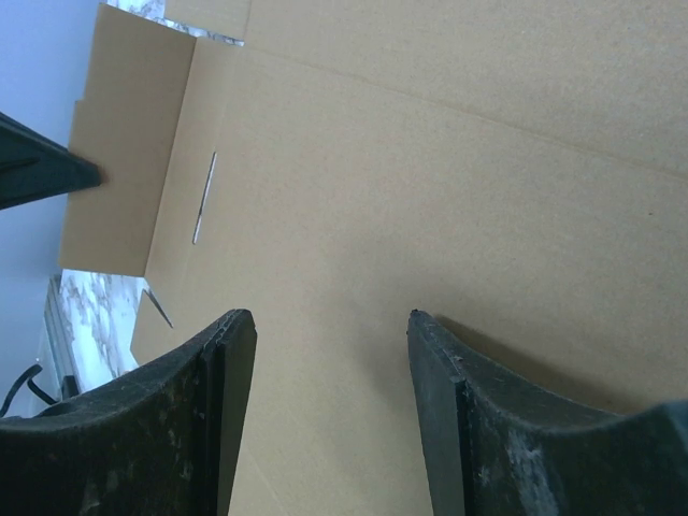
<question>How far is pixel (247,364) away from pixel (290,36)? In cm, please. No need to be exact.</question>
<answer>The distance is about 16 cm.</answer>
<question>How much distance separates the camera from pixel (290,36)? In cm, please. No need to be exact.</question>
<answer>Pixel (290,36) sits about 22 cm away.</answer>
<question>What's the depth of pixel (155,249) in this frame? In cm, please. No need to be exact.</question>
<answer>Approximately 35 cm.</answer>
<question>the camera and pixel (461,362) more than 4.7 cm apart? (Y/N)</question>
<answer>Y</answer>
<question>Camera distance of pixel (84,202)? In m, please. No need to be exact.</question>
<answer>Estimated at 0.32 m.</answer>
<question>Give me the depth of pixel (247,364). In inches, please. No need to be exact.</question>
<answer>Approximately 5 in.</answer>
